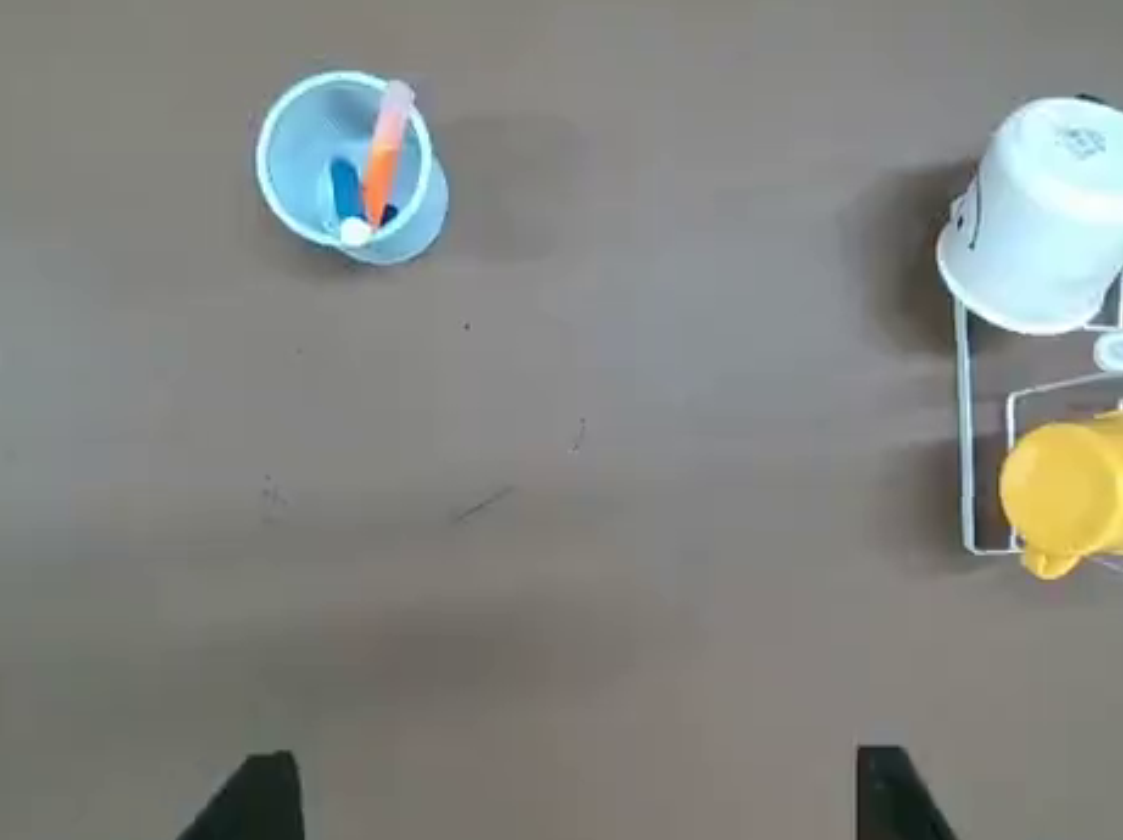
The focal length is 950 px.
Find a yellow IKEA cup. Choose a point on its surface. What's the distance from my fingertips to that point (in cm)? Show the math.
Where the fingertips would meet: pixel (587, 753), depth ≈ 15.6 cm
Yellow IKEA cup: pixel (1109, 480), depth ≈ 43.8 cm
Forward = object depth − fingertip depth = 43.8 − 15.6 = 28.2 cm
Right of the fingertips ≈ 22.8 cm
Down from the fingertips ≈ -2.8 cm
Total distance = √(forward² + right² + down²) = √(28.2² + 22.8² + (-2.8)²) = 36.4 cm
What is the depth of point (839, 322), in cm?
59.5
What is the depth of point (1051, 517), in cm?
45.7
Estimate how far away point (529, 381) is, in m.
0.59
